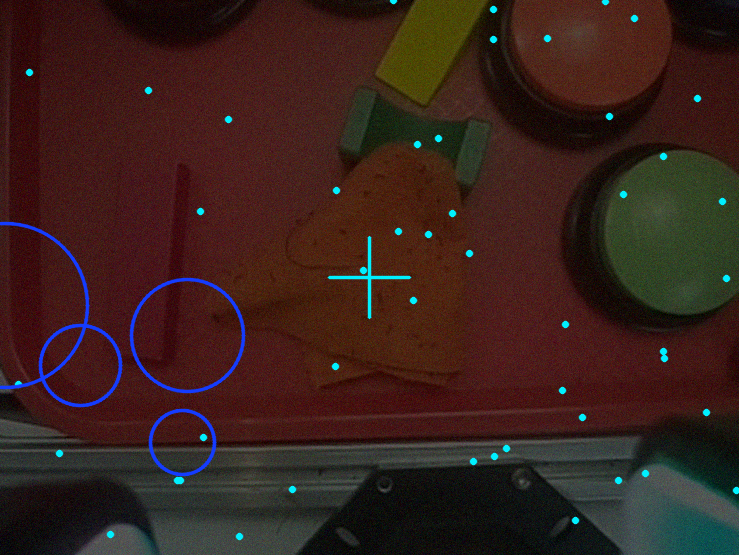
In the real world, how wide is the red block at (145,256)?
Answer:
Roughly 1.2 inches
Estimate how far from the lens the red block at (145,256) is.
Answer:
Roughly 10.9 inches
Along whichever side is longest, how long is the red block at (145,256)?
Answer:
Roughly 3.5 inches
